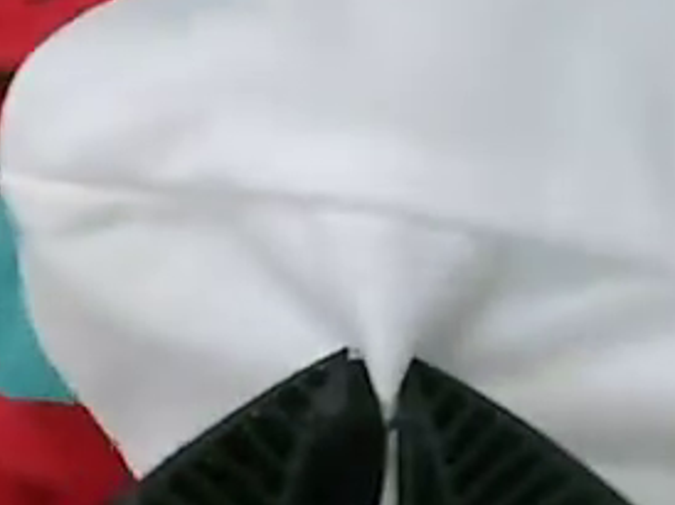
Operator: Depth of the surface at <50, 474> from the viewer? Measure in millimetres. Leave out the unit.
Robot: 206
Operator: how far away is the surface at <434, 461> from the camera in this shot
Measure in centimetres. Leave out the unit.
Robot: 11.7
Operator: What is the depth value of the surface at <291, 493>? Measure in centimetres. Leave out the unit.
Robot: 11.2
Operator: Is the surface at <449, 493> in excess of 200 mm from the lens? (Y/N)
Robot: N
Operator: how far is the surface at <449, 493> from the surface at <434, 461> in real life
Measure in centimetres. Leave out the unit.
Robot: 0.6
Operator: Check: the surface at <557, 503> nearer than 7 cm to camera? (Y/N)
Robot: N
